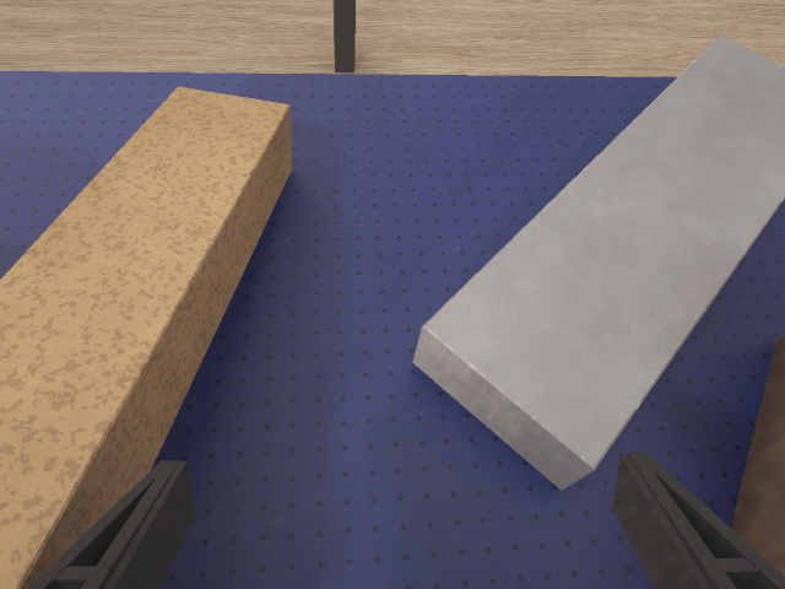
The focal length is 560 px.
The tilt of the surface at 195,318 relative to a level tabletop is 90 deg.
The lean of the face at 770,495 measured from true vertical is 0 deg.
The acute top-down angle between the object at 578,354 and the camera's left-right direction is 48 deg.
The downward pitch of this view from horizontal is 59 deg.
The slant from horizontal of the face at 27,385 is 14 deg.
